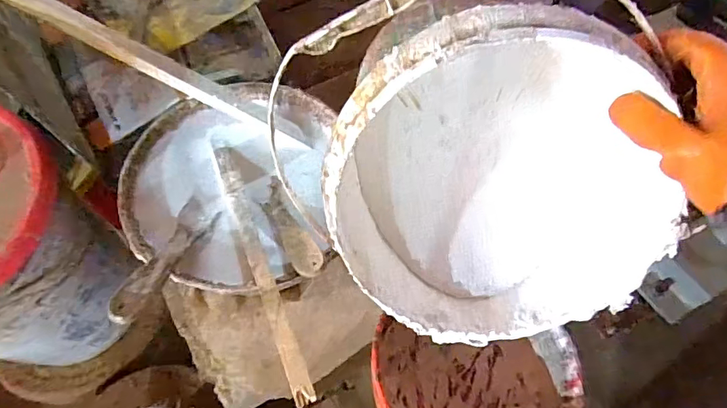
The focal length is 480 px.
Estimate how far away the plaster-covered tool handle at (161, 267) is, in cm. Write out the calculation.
Edges: (212, 203), (110, 319)
True size ≈ 15.8 cm
Size in the image = √((212 - 110)² + (319 - 203)²) = 154 px
Depth = focal length × true size / size in the image = 480 × 15.8 / 154 = 49.2 cm
